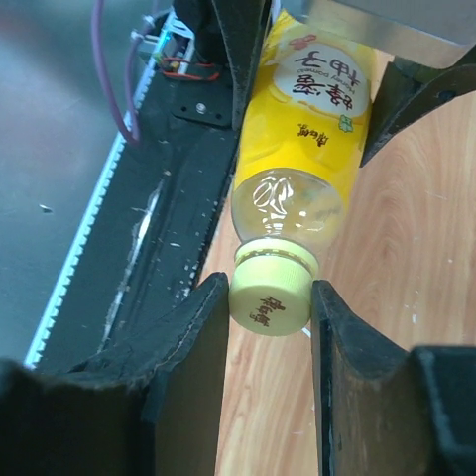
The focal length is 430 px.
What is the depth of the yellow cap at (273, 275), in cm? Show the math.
True size: about 3.3 cm
Edges: (264, 334), (280, 239)
Size in pixels = sqrt((280 - 264)^2 + (334 - 239)^2) = 96 px
Distance from the camera = focal length * true size / size in pixels = 430 * 3.3 / 96 = 14.8 cm
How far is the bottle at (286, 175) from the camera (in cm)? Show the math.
True size: about 4.8 cm
Edges: (237, 163), (350, 192)
Size in pixels = sqrt((350 - 237)^2 + (192 - 163)^2) = 117 px
Distance from the camera = focal length * true size / size in pixels = 430 * 4.8 / 117 = 17.6 cm
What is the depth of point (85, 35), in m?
0.505
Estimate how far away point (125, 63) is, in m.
0.490
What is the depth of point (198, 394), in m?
0.100
